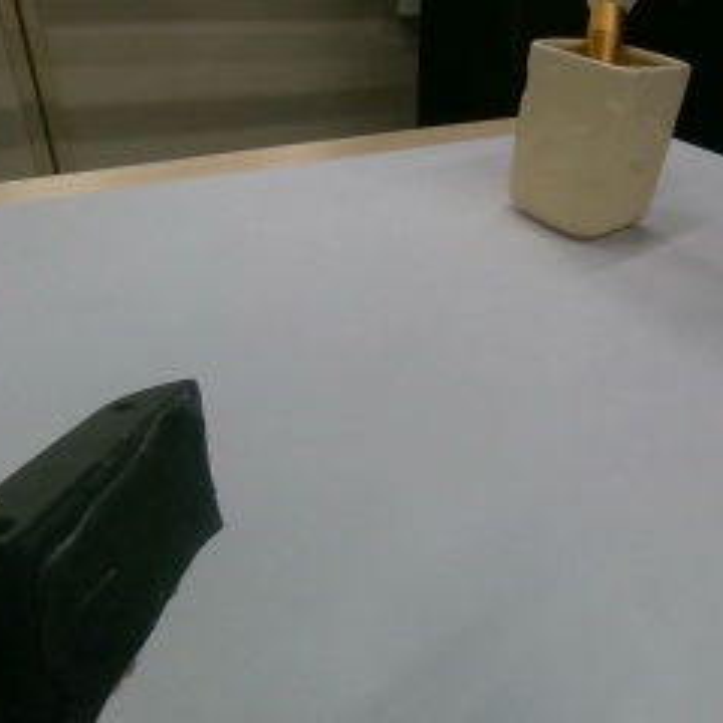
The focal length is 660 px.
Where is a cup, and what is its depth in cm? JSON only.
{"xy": [594, 137], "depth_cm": 39.1}
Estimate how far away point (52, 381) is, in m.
0.259
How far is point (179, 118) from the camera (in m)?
1.502
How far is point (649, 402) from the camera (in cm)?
29.4
